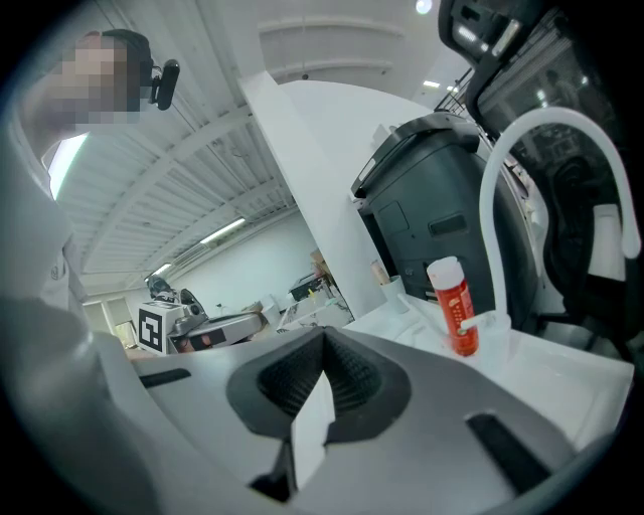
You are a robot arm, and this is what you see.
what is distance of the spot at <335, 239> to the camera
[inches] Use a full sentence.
The depth of the spot at <335, 239> is 28.0 in.
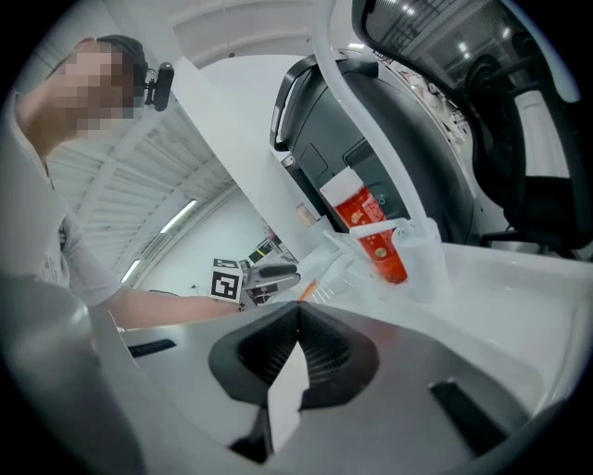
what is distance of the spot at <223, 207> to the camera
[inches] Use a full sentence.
The depth of the spot at <223, 207> is 145.9 in.
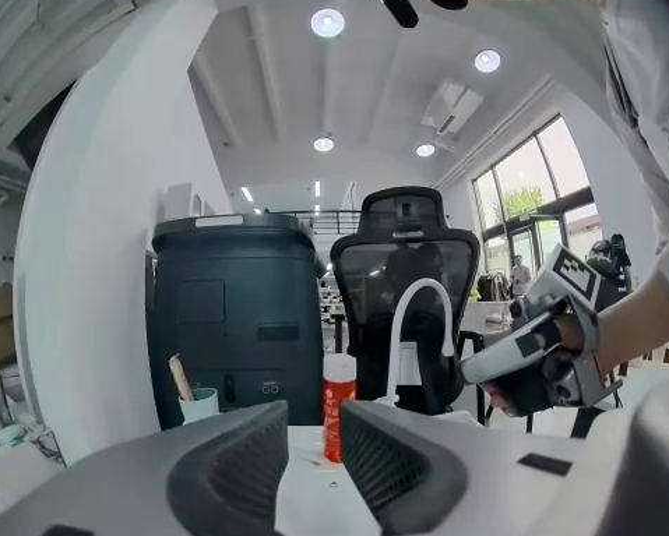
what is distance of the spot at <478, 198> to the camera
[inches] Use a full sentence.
The depth of the spot at <478, 198> is 214.8 in.
